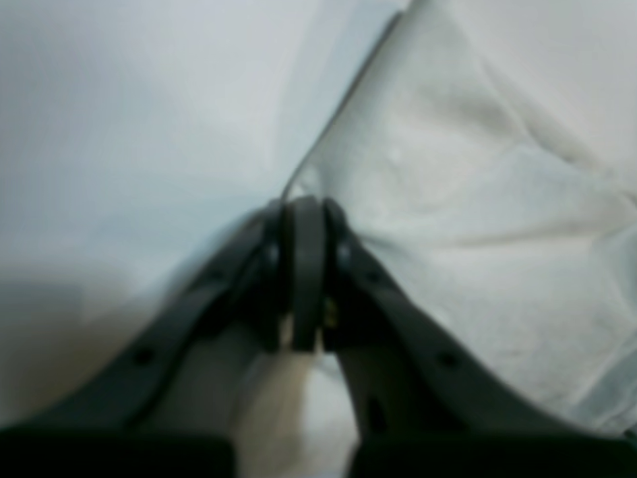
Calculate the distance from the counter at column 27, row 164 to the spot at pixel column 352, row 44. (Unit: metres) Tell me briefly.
About 0.095 m.
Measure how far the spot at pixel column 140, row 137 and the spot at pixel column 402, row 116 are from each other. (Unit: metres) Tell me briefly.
Straight line: 0.079 m.
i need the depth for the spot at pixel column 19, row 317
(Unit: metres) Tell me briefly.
Around 0.097 m.
